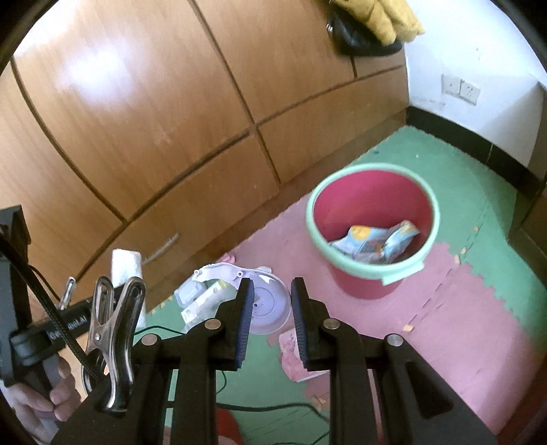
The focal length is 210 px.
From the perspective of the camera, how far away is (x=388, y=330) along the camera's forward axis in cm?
41.5

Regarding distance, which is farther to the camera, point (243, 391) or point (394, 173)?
point (243, 391)

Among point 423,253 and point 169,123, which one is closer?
point 423,253

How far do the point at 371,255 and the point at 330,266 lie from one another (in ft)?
0.559

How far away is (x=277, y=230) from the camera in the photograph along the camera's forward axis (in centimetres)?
71.6

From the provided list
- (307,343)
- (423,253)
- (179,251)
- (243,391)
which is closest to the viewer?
(307,343)

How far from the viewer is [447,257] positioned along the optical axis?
0.449 meters

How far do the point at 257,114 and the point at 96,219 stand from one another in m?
0.478

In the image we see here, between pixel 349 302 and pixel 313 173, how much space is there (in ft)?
1.473

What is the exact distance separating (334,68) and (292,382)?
86.0 centimetres

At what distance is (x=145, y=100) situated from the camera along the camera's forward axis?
31.0 centimetres

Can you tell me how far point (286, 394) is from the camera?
1.316 feet

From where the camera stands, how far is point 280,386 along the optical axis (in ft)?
1.375

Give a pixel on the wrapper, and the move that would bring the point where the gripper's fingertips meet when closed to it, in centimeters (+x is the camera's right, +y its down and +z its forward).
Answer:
[376, 241], offset (24.3, -0.8, 32.8)

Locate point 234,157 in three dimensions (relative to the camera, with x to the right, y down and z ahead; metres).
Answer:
(-0.099, -0.180, 0.501)

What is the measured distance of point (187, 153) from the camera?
0.433 m

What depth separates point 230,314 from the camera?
88 mm

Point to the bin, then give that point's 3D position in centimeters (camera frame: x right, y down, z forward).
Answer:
[373, 192], at (23.0, -8.5, 44.3)

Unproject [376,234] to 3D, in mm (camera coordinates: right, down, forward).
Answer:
(259, 13, 486)

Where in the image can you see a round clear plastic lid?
(268, 307)
